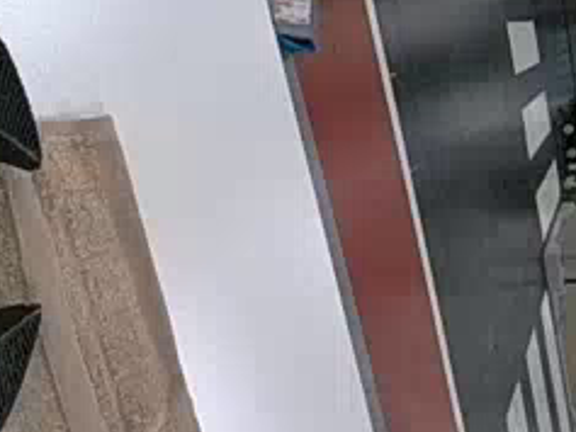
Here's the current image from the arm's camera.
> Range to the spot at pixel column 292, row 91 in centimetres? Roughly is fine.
199 centimetres
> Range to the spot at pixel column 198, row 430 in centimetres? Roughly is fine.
26 centimetres
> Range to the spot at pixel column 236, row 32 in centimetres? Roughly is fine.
34 centimetres
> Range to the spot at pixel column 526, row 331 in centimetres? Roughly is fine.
488 centimetres
